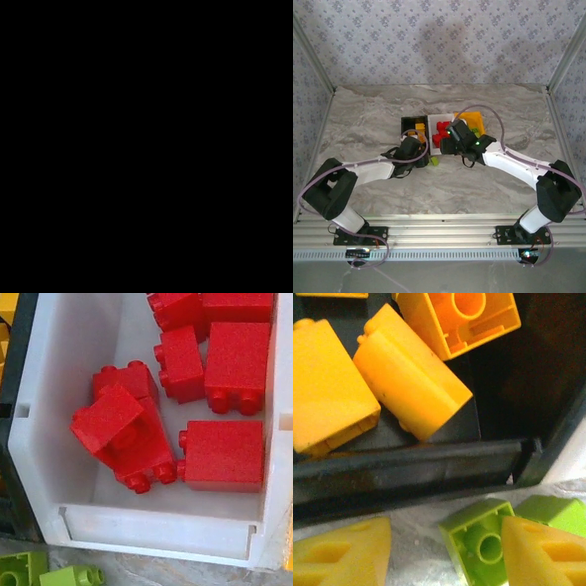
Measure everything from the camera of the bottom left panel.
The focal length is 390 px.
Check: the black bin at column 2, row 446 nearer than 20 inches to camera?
yes
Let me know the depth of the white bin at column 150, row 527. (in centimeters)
18.0
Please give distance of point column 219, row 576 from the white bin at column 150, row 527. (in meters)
0.058
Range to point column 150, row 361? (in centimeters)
25.2
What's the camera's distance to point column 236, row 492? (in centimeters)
21.4
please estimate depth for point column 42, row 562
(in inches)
8.8
